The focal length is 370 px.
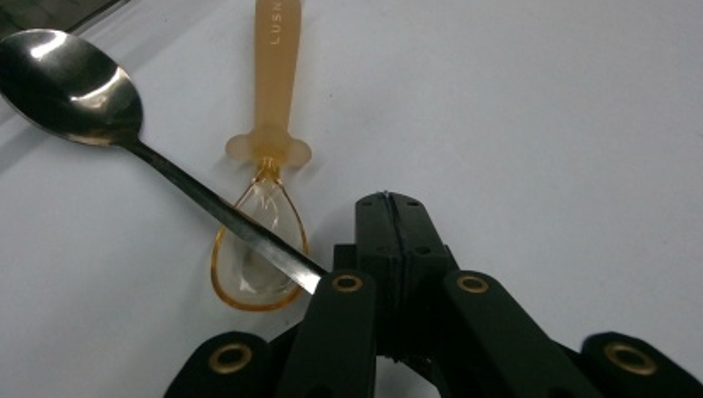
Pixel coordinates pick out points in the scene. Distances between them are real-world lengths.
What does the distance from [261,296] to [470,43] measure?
0.131m

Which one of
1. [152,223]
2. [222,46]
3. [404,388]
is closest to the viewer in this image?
[404,388]

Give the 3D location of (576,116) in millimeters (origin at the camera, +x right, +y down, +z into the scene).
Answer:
(88, -32, 144)

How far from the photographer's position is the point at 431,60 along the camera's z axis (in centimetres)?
15.1

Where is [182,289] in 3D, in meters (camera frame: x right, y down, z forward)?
(-0.050, 0.027, 0.110)

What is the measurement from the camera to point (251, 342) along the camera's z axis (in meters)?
0.057

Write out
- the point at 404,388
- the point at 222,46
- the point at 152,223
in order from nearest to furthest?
1. the point at 404,388
2. the point at 152,223
3. the point at 222,46

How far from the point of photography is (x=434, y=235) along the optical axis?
0.084m

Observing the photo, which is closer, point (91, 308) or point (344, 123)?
point (91, 308)

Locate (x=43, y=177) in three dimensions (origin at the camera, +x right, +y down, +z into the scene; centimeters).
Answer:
(-10.2, -0.7, 12.2)

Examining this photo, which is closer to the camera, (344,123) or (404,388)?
(404,388)

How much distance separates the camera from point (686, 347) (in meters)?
0.111

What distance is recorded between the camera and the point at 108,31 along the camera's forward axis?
5.85 inches

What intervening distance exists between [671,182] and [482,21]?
0.098 meters

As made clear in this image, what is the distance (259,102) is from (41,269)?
83 mm

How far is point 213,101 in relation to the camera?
138 mm

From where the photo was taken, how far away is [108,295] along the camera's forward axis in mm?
108

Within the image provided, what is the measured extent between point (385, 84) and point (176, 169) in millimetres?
83

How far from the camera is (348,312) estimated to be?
63 mm

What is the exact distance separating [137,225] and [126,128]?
35 millimetres

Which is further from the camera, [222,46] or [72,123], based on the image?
[222,46]

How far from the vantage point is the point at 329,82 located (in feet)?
0.472

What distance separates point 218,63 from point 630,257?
0.164 m
